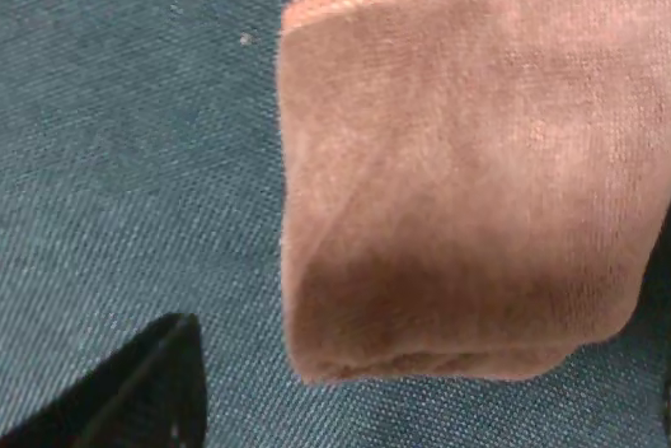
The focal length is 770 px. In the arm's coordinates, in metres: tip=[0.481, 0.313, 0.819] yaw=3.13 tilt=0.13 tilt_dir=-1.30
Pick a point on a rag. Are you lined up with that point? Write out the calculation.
Rag: pixel (493, 145)
Where the gripper would land: (433, 278)
Offset right in the picture ~ 0.013 m
Offset up in the picture ~ 0.025 m
Picture right, in the arm's axes = (cos(yaw), sin(yaw)) = (cos(3.13), sin(3.13)) = (-1.000, 0.012)
Picture up, in the arm's axes = (-sin(yaw), cos(yaw)) = (-0.012, -1.000)
Move = offset right * picture right + offset up * picture up = 0.013 * (-1.000, 0.012) + 0.025 * (-0.012, -1.000) = (-0.013, -0.025) m
Target = tip + move = (0.481, 0.313) + (-0.013, -0.025) = (0.468, 0.288) m
Length of the move = sqrt((-0.013)**2 + (-0.025)**2) = 0.028 m
Lined up (within 0.02 m)? 0.028 >= 0.02, so no
